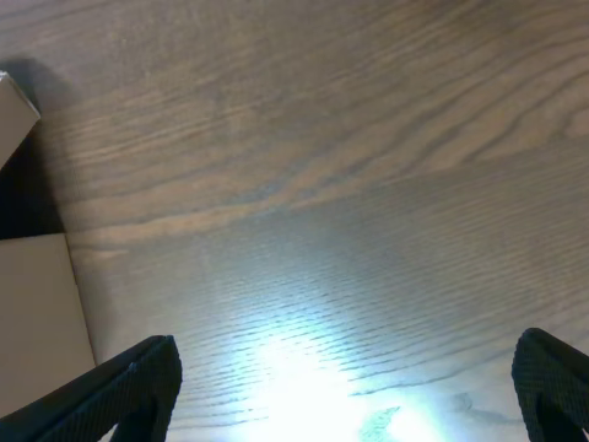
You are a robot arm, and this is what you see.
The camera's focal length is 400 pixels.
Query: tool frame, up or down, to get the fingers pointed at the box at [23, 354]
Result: Move the gripper down.
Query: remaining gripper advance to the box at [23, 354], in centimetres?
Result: Approx. 14.0 centimetres.
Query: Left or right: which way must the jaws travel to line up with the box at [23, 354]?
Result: Easy: left.
